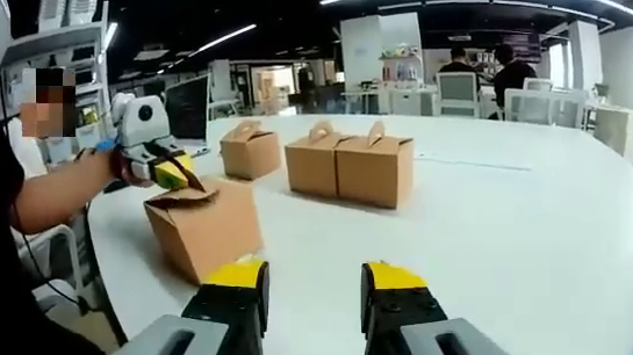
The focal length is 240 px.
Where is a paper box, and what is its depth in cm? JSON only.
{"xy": [251, 153], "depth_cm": 48.9}
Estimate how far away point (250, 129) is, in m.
0.52
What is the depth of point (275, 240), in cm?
29.3
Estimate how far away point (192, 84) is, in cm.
80.7
